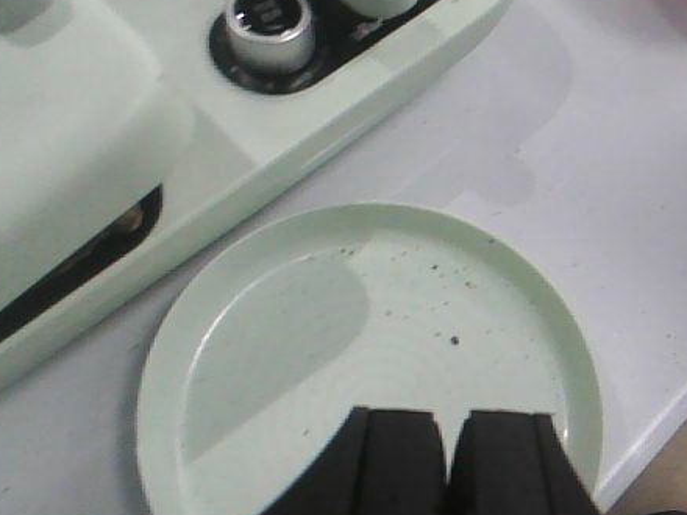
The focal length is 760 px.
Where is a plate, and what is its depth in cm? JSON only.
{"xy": [380, 306], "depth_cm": 34.0}
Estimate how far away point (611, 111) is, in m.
0.402
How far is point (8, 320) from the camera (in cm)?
26.3
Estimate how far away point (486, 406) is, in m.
0.328
